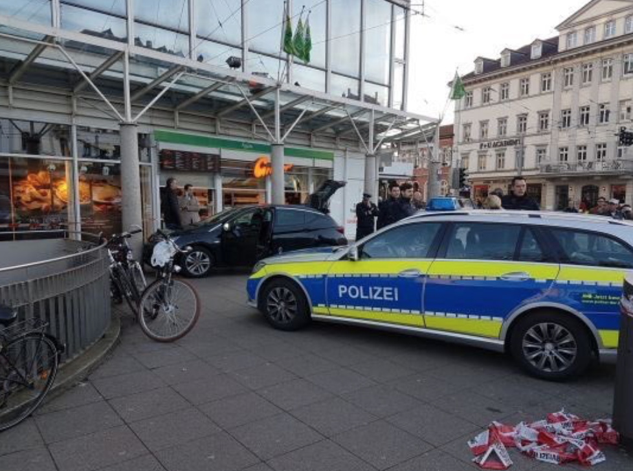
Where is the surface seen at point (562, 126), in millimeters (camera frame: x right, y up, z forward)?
(23597, 10477, 48656)

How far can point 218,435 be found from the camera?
144 inches

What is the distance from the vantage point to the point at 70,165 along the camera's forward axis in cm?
1201

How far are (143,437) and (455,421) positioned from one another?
2.39m

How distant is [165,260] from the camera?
6117 millimetres

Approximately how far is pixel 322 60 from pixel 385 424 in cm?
1408

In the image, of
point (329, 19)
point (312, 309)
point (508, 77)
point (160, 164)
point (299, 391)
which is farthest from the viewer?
point (508, 77)

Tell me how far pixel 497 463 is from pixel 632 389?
105 cm

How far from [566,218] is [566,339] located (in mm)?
1224

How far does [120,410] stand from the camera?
13.3ft

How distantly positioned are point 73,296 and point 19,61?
7763mm

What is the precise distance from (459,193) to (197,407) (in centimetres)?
1837

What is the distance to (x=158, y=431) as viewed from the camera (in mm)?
3711

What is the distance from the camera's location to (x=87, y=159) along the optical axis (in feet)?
40.2

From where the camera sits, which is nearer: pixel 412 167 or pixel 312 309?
pixel 312 309

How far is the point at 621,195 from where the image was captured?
44.3m

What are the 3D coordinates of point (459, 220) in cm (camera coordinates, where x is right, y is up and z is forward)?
(158, 17, 561)

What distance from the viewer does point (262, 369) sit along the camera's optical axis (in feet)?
16.7

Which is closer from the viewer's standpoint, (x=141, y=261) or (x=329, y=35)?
(x=141, y=261)

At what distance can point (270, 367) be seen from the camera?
5148 millimetres

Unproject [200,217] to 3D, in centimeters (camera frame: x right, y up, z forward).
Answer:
(-309, 47, 1348)

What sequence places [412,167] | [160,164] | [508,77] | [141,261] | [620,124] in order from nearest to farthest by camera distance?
[141,261]
[160,164]
[412,167]
[620,124]
[508,77]

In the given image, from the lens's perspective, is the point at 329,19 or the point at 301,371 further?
the point at 329,19
